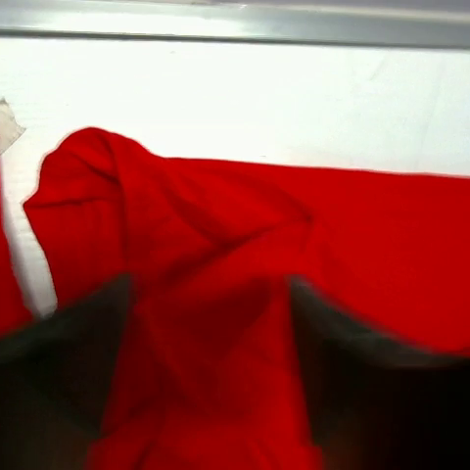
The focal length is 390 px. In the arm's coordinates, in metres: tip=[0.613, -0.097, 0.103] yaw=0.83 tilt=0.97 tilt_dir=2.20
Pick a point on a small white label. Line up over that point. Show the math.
Small white label: at (4, 124)
Spot straight below the gripper: (174, 275)
Error right in the picture ≈ -0.094 m
Error up in the picture ≈ 0.082 m
Picture right, in the arm's axes = (cos(yaw), sin(yaw)) = (cos(0.83), sin(0.83)) = (0.675, 0.738)
Picture up, in the arm's axes = (-sin(yaw), cos(yaw)) = (-0.738, 0.675)
Move = error right × picture right + error up × picture up = -0.094 × (0.675, 0.738) + 0.082 × (-0.738, 0.675) = (-0.124, -0.014) m
New position = tip + move = (0.613, -0.097) + (-0.124, -0.014) = (0.489, -0.111) m
Length of the move = √((-0.124)² + (-0.014)²) = 0.125 m
Lined up before moving (within 0.02 m)? 0.125 ≥ 0.02, so no
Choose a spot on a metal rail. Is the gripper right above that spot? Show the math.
Metal rail: at (228, 25)
Spot straight below the gripper: (174, 275)
Error right in the picture ≈ 0.032 m
Error up in the picture ≈ 0.156 m
Picture right, in the arm's axes = (cos(yaw), sin(yaw)) = (cos(0.83), sin(0.83)) = (0.675, 0.738)
Picture up, in the arm's axes = (-sin(yaw), cos(yaw)) = (-0.738, 0.675)
Move = error right × picture right + error up × picture up = 0.032 × (0.675, 0.738) + 0.156 × (-0.738, 0.675) = (-0.094, 0.129) m
New position = tip + move = (0.613, -0.097) + (-0.094, 0.129) = (0.519, 0.032) m
Length of the move = √((-0.094)² + 0.129²) = 0.160 m
Lined up (within 0.02 m)? 0.160 ≥ 0.02, so no
